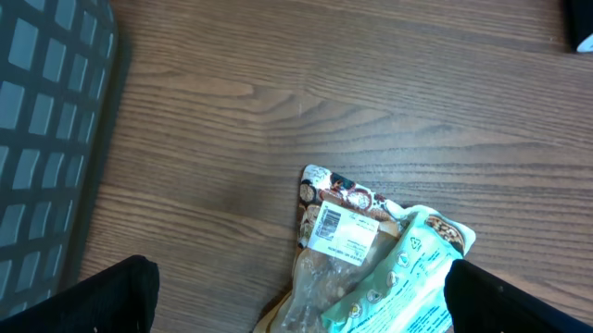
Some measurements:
Prompt: How far forward is the white barcode label at x=345, y=230, measured from the fingertips along where the gripper points?
A. 8 inches
B. 12 inches
C. 5 inches
Response: C. 5 inches

